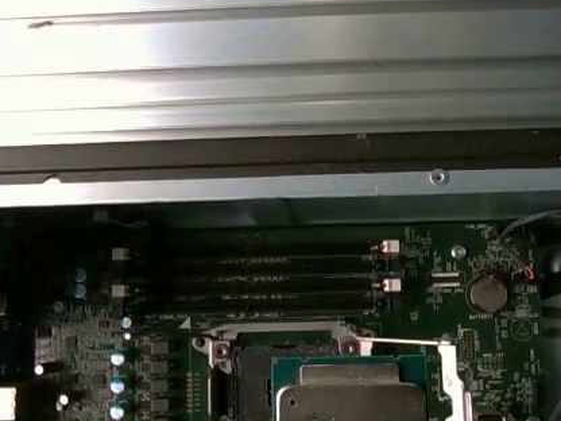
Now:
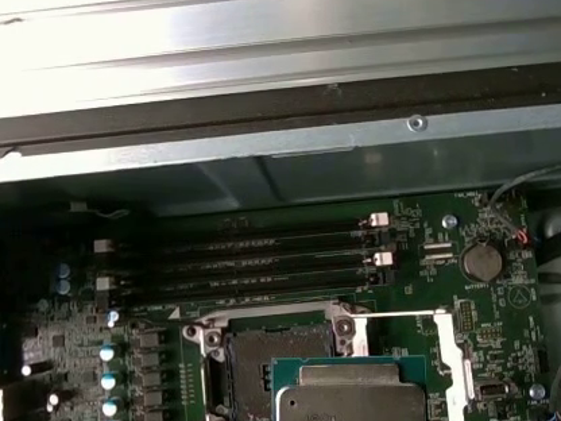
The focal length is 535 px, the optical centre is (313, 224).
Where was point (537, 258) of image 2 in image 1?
[541, 293]
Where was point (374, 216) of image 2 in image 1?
[385, 243]
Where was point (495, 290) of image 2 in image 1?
[499, 322]
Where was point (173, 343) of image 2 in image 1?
[182, 352]
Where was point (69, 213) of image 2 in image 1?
[91, 222]
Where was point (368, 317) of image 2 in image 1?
[374, 342]
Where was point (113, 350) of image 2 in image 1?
[124, 355]
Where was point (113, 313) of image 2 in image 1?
[126, 319]
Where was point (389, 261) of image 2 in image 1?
[397, 287]
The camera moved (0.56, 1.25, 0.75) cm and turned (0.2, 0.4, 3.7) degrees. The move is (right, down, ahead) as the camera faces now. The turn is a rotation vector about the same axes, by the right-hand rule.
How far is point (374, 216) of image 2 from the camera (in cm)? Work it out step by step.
In image 1: (385, 243)
Lens distortion: small
Without the rotation = (385, 243) rotated by (-0.2, -0.4, -3.7) degrees = (382, 240)
Shift in y = 240 - 216 = 24 px
Pixels from centre = 240 - 224 = 16 px
Depth = (focal length * move down - pixels from centre * move ahead) / shift = (535 * 1.25 - 16 * 0.75) / 24 = (668.75 - 12) / 24 = 656.75 / 24 = 27.4 cm
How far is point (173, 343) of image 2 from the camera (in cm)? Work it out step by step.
In image 1: (182, 352)
Lens distortion: small
Without the rotation = (182, 352) rotated by (-0.2, -0.4, -3.7) degrees = (187, 363)
Shift in y = 363 - 343 = 20 px
Pixels from centre = 363 - 224 = 139 px
Depth = (focal length * move down - pixels from centre * move ahead) / shift = (535 * 1.25 - 139 * 0.75) / 20 = (668.75 - 104.25) / 20 = 564.5 / 20 = 28.2 cm
